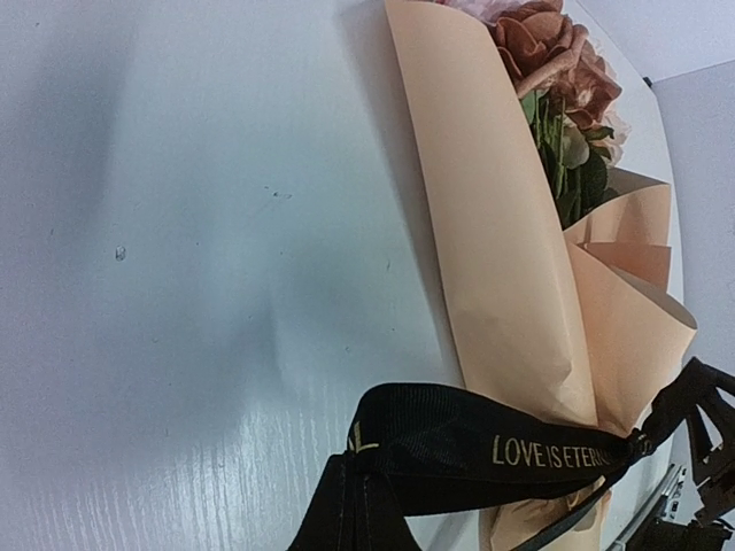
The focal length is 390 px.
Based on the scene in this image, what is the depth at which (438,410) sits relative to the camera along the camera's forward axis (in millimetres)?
98

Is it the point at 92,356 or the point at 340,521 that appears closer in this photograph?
the point at 340,521

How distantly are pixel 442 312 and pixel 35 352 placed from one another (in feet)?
0.563

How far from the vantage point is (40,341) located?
9.6cm

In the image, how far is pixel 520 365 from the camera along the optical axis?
14.6cm

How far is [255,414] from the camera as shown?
0.133 metres

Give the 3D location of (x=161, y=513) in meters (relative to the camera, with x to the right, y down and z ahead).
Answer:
(-0.071, 0.089, 0.110)

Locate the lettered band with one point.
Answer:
(482,441)

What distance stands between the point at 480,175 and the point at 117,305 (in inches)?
5.35

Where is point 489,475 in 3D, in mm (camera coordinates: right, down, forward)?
(39, 61, 99)

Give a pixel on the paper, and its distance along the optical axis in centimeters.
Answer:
(505,254), 13.8 centimeters

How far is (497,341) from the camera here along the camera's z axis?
0.150 meters

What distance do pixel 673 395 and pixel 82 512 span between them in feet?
0.945

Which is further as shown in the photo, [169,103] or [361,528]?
[169,103]

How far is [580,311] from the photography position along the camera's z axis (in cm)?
14.5

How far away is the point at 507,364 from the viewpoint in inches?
5.94

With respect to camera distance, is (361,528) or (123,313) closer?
(361,528)

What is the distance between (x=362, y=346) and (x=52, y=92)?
0.157 meters

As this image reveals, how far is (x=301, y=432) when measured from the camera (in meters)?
0.142
